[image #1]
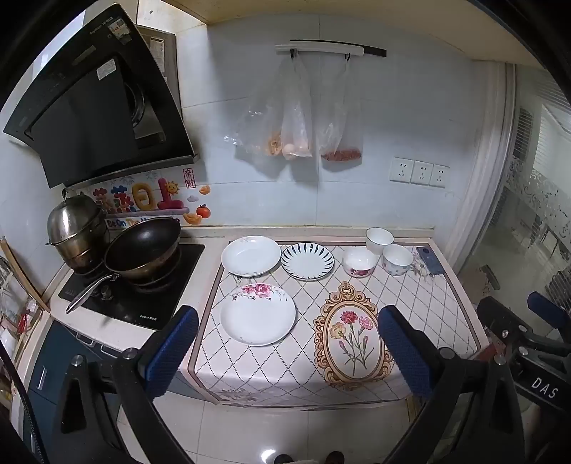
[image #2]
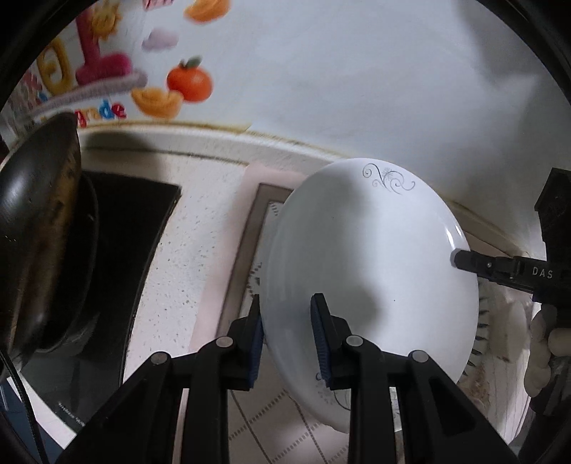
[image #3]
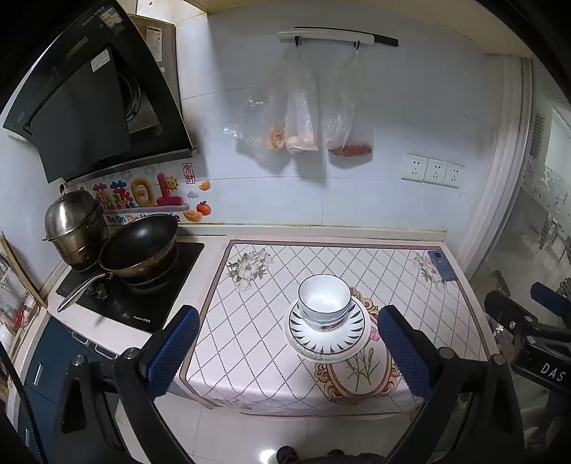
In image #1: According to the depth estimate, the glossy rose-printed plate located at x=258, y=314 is 57.9 centimetres from the camera.
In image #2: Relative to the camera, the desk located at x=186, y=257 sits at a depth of 23.2 centimetres.
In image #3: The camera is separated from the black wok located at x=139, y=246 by 68.0 centimetres.
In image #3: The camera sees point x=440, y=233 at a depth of 74.5 centimetres.
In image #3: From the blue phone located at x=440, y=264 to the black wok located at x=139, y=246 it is 112.0 centimetres.
